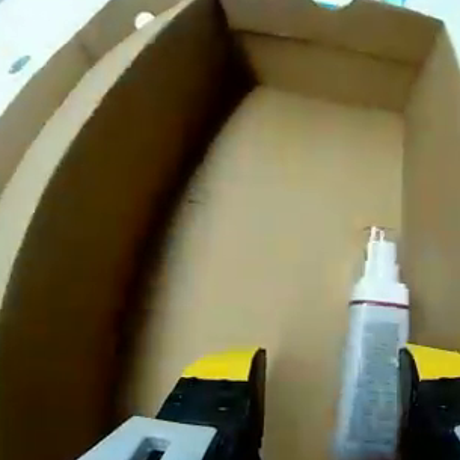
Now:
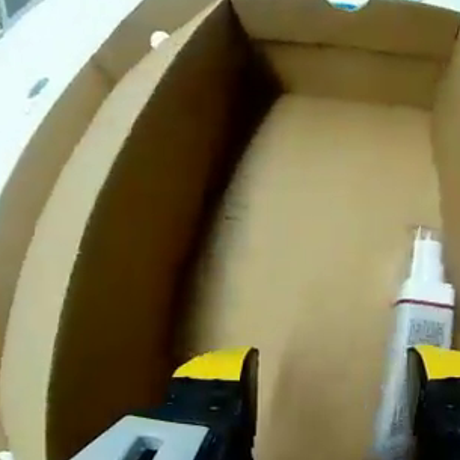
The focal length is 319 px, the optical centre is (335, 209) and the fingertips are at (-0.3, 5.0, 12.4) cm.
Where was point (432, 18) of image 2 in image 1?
[411, 24]
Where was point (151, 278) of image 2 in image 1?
[111, 255]
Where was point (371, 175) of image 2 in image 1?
[337, 173]
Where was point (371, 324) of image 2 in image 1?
[327, 323]
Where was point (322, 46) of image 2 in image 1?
[301, 41]
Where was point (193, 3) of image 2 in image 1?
out of view
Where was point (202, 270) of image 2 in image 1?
[162, 253]
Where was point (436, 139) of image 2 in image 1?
[406, 142]
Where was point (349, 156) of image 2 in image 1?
[317, 151]
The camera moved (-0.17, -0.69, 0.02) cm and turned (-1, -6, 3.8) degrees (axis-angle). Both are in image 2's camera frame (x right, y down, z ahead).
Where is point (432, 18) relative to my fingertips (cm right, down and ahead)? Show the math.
In image 1: (411, 24)
Lens distortion: noticeable, but triangulation still works here
Corrected for the turn = (411, 24) rotated by (1, 6, -3.8) degrees = (435, 5)
Shift in y = 5 - 18 = -13 px
Pixels from centre = 5 - 209 = -204 px
Depth = (focal length * move down - pixels from centre * move ahead) / shift = (319 * (-0.69) - (-204) * 0.02) / (-13) = (-220.11 - (-4.08)) / (-13) = -216.03 / (-13) = 16.6 cm
Right of the camera ≈ 6.0 cm
Down from the camera ≈ -11.8 cm
From the fingertips = (right, down, depth) - fingertips = (6.0, -11.8, 16.6) - (-0.3, 5.0, 12.4) = (6.3, -16.8, 4.2) cm
Between the fingers? no
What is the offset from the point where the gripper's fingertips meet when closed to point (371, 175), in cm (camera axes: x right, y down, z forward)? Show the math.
In image 1: (337, 173)
Lens distortion: small
Corrected for the turn = (337, 173) rotated by (1, 6, -3.8) degrees = (368, 166)
Shift in y = 166 - 175 = -9 px, too small to triangulate
Estimated depth ≈ 20.8 cm
Right of the camera = (x - centre x) * depth / focal length = (371 - 335) * 20.8 / 319 = 2.3 cm
Down from the camera = (y - centre y) * depth / focal length = (175 - 209) * 20.8 / 319 = -2.2 cm
From the fingertips = (right, down, depth) - fingertips = (2.3, -2.2, 20.8) - (-0.3, 5.0, 12.4) = (2.6, -7.2, 8.4) cm
Between the fingers? no
